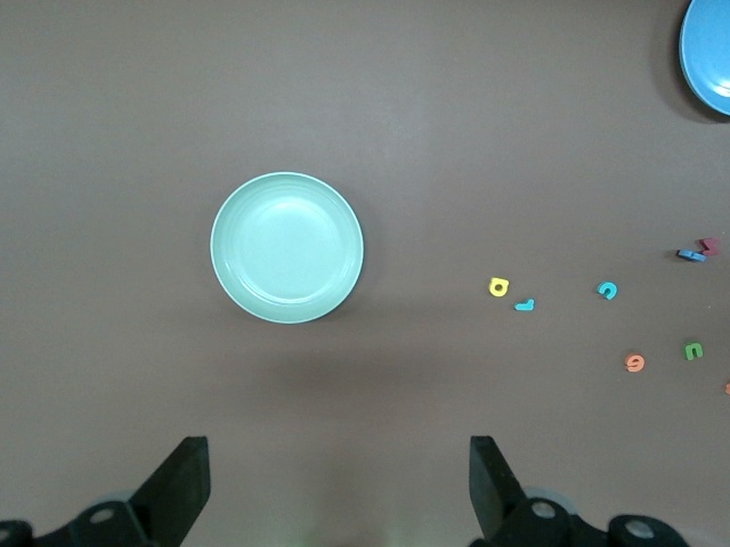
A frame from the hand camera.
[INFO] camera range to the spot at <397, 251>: 60.5 centimetres
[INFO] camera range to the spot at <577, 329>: 63.4 centimetres
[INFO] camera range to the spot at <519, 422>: 65.3 centimetres
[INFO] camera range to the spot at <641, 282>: 62.6 centimetres
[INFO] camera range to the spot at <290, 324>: 61.6 centimetres
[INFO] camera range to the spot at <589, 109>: 58.4 centimetres
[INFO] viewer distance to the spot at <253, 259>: 59.2 centimetres
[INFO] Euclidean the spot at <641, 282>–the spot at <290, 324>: 50.2 centimetres
